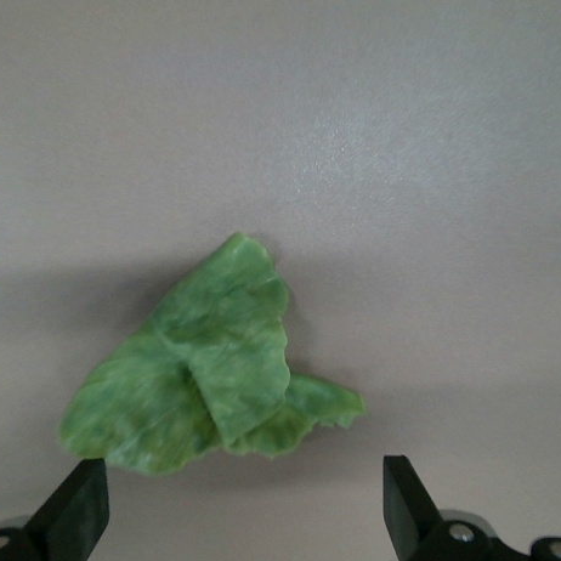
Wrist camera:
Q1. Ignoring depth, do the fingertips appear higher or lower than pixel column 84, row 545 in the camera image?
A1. Higher.

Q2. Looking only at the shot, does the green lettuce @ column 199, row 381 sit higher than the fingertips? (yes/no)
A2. Yes.

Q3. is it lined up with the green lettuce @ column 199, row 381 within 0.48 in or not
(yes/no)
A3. No.

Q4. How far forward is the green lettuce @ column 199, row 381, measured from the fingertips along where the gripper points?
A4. 0.052 m.

